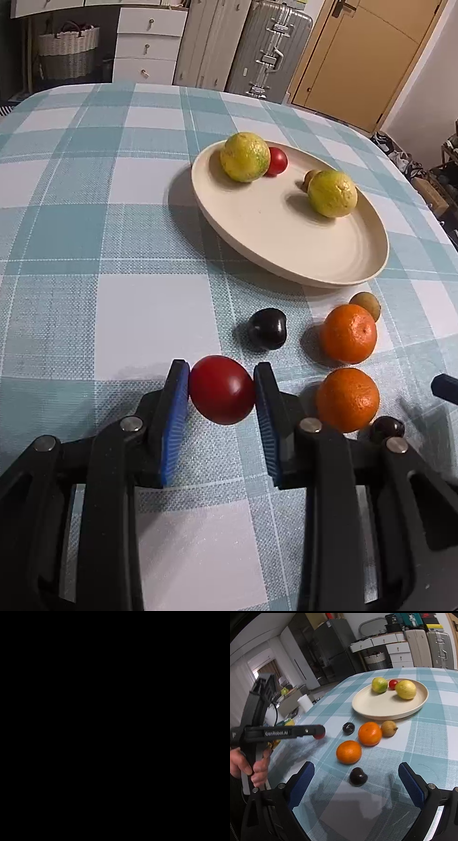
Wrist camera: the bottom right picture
> depth of the blurred red tomato @ 319,735 relative to the dark plum @ 357,777, how much more
Report lengths in cm. Number only.
6.9
> Tell me which of pixel 297,759 and pixel 325,688 is more distant from the lens.
pixel 325,688
> what depth is pixel 319,814 at
Report lengths in cm. Number only.
12.9
